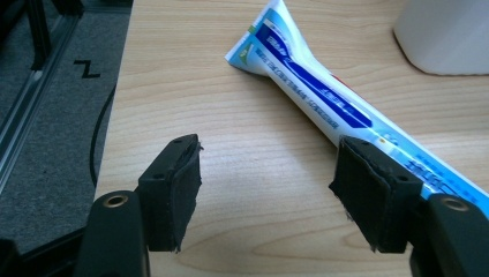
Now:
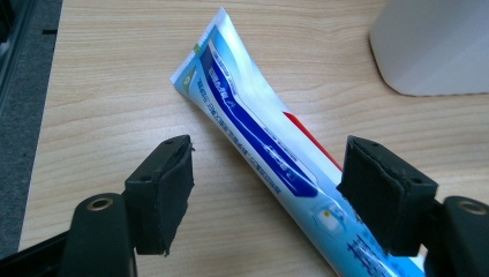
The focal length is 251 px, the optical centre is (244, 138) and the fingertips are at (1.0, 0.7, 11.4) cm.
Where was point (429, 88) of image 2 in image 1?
[451, 66]
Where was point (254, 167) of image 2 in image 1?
[311, 110]
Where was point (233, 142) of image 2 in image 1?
[292, 90]
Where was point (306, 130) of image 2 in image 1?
[351, 89]
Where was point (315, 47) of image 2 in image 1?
[347, 38]
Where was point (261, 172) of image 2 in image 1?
[319, 112]
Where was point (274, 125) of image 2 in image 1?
[325, 80]
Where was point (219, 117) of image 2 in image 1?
[280, 71]
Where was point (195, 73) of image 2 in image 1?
[252, 46]
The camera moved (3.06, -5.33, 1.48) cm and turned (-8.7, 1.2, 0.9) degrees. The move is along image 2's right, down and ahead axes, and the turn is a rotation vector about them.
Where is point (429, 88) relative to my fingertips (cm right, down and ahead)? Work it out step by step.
Match in image 1: (451, 66)
Lens distortion: small
Corrected for the turn = (451, 66) rotated by (8.7, -1.2, -0.9) degrees = (452, 21)
Disparity in y = 21 - 88 = -67 px
Pixels from centre = 21 - 138 = -117 px
Depth = (focal length * move down - pixels from centre * move ahead) / disparity = (251 * (-5.33) - (-117) * 1.48) / (-67) = (-1337.83 - (-173.16)) / (-67) = -1164.67 / (-67) = 17.4 cm
Right of the camera ~ 12.9 cm
Down from the camera ~ -3.6 cm
Offset = (right, down, depth) - fingertips = (12.9, -3.6, 17.4) - (1.0, 0.7, 11.4) = (11.9, -4.3, 6.0) cm
Is that point where the fingertips would close? no
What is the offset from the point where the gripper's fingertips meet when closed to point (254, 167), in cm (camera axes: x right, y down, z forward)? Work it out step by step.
Match in image 1: (311, 110)
Lens distortion: small
Corrected for the turn = (311, 110) rotated by (8.7, -1.2, -0.9) degrees = (307, 70)
Disparity in y = 70 - 167 = -97 px
Pixels from centre = 70 - 138 = -68 px
Depth = (focal length * move down - pixels from centre * move ahead) / disparity = (251 * (-5.33) - (-68) * 1.48) / (-97) = (-1337.83 - (-100.64)) / (-97) = -1237.19 / (-97) = 12.8 cm
Right of the camera = (x - centre x) * depth / focal length = (254 - 244) * 12.8 / 251 = 0.5 cm
Down from the camera = (y - centre y) * depth / focal length = (167 - 138) * 12.8 / 251 = 1.5 cm
Offset = (right, down, depth) - fingertips = (0.5, 1.5, 12.8) - (1.0, 0.7, 11.4) = (-0.5, 0.8, 1.4) cm
Is that point where the fingertips would close? maybe
